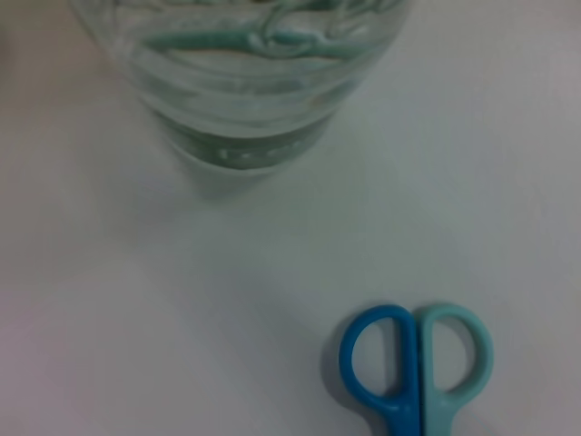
Input: Depth to the point at 152,366, please.
Output: In this image, the depth of the point at 152,366 is roughly 188 millimetres.
Input: Find the distance between the point at 152,366 and the point at 535,182.
Output: A straight line from the point at 152,366 to the point at 535,182 would be 148 millimetres long.
Input: how far between the point at 51,202 and the point at 31,280
Output: Straight-line distance, the point at 51,202 to the point at 31,280: 27 millimetres.
Input: Estimate depth: the point at 238,413.
Output: From where the picture was taken, the point at 238,413 is about 190 millimetres away.
Input: Depth to the point at 229,191, please.
Output: From where the picture was taken, the point at 229,191 is about 192 millimetres away.
Input: what depth is the point at 31,280 at
Output: The point at 31,280 lies at roughly 187 millimetres from the camera.
Input: What is the true 3D distance from the point at 238,413 to the point at 222,223?
Output: The straight-line distance between the point at 238,413 and the point at 222,223 is 65 millimetres.
